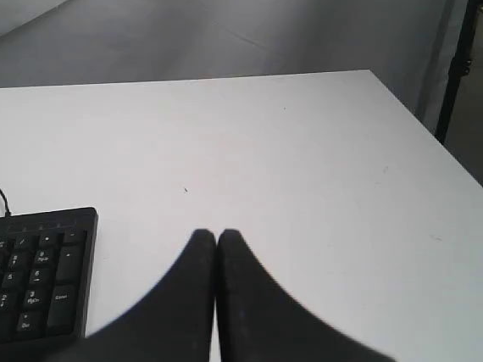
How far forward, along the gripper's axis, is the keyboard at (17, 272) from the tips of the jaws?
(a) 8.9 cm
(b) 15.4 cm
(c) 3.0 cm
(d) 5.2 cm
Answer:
(b) 15.4 cm
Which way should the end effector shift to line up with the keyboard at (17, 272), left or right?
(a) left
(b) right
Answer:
(a) left
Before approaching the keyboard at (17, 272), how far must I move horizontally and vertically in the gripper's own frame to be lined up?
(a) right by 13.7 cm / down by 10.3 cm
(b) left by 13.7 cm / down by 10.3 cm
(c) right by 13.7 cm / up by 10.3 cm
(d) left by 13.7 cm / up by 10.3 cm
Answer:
(b) left by 13.7 cm / down by 10.3 cm
